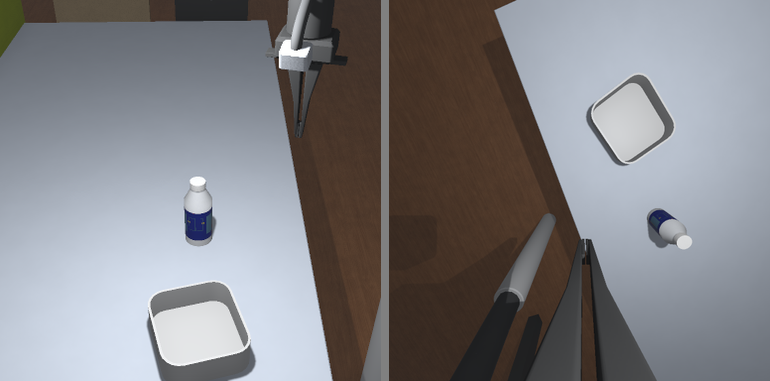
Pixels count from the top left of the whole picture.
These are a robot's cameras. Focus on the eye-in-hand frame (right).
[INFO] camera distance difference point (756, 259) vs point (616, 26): 110 mm
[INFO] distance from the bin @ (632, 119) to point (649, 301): 526 mm
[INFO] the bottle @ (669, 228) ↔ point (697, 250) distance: 206 mm
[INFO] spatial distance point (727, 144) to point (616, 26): 384 mm
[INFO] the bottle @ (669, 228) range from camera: 399 mm
